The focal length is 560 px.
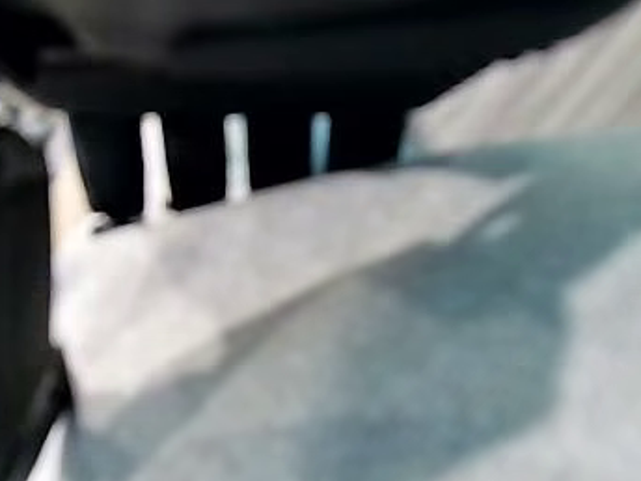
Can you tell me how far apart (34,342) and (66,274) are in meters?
0.023

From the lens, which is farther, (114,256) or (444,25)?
(114,256)

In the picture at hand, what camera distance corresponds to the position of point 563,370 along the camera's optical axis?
6.3 centimetres

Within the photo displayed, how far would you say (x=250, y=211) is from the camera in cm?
8.7

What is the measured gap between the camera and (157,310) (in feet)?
0.277

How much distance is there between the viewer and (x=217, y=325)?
0.078 m

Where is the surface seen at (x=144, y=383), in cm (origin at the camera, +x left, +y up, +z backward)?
(2.5, -2.0, -7.6)

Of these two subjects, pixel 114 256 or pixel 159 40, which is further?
pixel 114 256

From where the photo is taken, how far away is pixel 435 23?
2.56 inches

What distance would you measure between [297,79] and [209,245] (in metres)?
0.030

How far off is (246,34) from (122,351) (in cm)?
4.9

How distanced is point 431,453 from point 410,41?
47mm

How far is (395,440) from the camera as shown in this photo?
0.064 m

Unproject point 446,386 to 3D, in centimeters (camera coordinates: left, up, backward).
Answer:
(-1.4, -1.7, -6.5)

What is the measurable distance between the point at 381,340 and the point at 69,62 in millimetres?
53

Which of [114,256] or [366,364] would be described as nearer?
[366,364]

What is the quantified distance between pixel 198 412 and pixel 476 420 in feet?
0.108

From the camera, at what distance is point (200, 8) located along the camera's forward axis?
2.37 inches

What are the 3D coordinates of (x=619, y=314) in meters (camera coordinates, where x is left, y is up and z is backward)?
(-0.032, -0.008, -0.064)

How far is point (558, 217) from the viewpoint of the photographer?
0.232 feet

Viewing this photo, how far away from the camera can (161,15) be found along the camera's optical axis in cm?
6.1
